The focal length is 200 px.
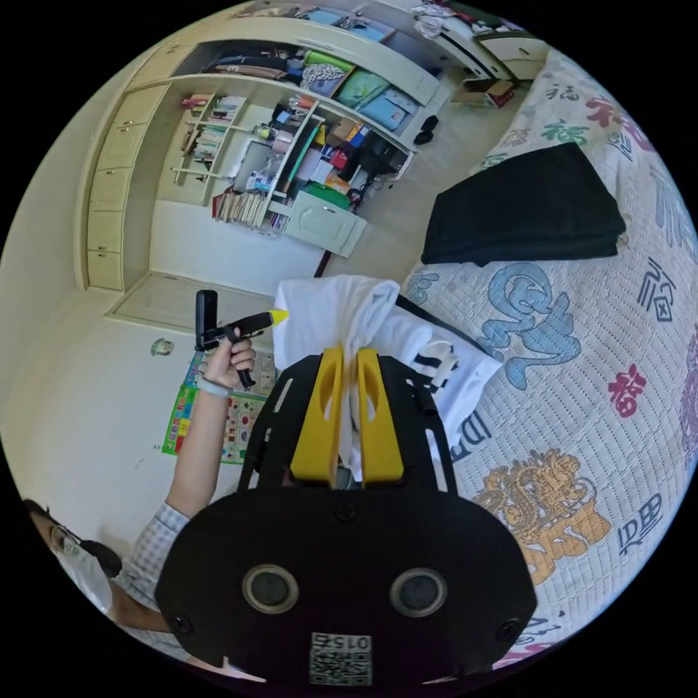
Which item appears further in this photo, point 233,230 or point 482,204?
point 233,230

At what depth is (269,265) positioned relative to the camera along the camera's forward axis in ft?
6.486

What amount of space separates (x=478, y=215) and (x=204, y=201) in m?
2.221

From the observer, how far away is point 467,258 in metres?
0.186

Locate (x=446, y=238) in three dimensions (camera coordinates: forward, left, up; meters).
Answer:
(0.212, -0.118, 0.143)

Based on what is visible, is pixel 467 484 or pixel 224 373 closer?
pixel 467 484

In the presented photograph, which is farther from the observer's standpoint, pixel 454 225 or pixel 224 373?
pixel 224 373

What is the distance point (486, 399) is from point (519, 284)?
4.14 inches

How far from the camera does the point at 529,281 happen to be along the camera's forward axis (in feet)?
0.421

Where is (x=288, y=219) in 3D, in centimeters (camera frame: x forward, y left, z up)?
(137.0, 49.3, 107.5)

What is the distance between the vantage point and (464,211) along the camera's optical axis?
0.190m

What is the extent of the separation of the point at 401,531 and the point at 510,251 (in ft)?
0.727

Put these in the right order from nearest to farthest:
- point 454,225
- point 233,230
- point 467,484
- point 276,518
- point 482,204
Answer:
point 276,518, point 467,484, point 482,204, point 454,225, point 233,230

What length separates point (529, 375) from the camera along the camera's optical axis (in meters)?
0.122

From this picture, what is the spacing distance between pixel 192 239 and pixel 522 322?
252.4 cm

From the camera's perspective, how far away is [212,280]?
6.230 feet

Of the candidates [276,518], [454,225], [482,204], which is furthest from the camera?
[454,225]

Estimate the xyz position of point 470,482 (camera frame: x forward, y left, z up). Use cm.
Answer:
(13.8, -10.2, -10.8)

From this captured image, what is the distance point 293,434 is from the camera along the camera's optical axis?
7.0 centimetres

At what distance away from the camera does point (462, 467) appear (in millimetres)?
150

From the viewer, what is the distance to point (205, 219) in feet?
4.685

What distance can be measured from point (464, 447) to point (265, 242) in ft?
7.403

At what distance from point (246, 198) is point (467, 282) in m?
1.714
